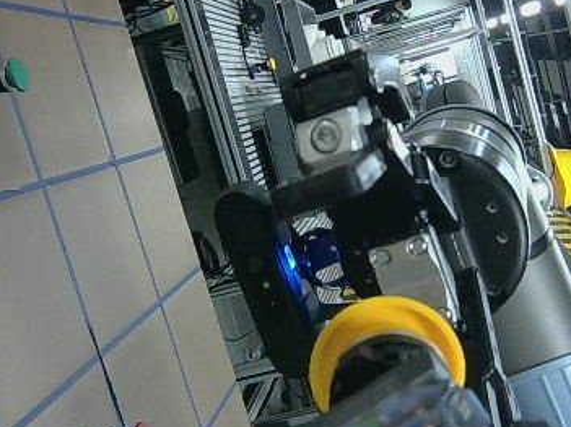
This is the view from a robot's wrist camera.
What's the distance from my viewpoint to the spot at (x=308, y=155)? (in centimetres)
19.8 centimetres
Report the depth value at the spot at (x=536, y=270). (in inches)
15.7 inches
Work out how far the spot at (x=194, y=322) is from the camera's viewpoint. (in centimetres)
138.4 centimetres
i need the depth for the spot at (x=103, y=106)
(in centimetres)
124.9 centimetres
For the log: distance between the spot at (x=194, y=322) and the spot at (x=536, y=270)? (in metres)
1.043 metres
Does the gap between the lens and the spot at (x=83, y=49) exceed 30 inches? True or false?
True
